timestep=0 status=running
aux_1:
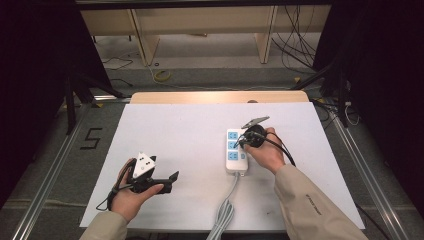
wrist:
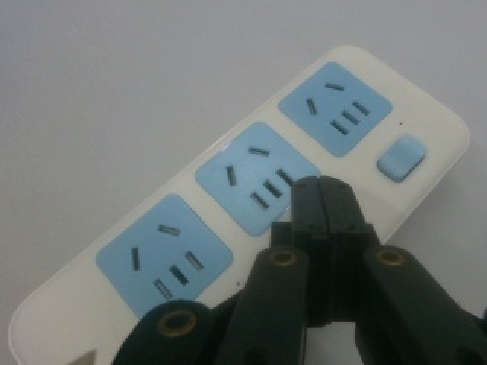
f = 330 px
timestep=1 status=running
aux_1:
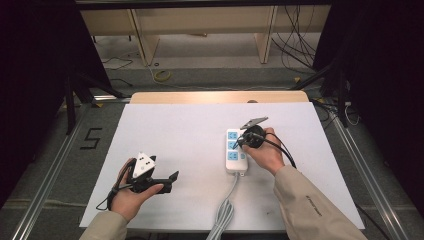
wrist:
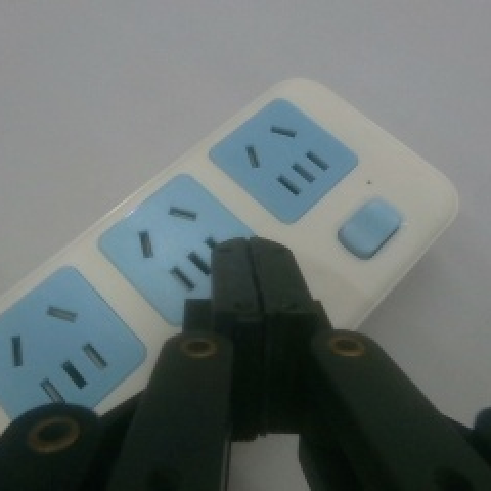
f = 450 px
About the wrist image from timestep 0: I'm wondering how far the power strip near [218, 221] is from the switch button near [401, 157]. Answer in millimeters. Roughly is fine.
Roughly 70 mm in a straight line.
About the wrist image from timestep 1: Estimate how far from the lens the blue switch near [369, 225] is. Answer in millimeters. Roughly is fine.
About 125 mm.
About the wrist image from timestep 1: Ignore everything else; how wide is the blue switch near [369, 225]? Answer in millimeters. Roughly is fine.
12 mm wide.
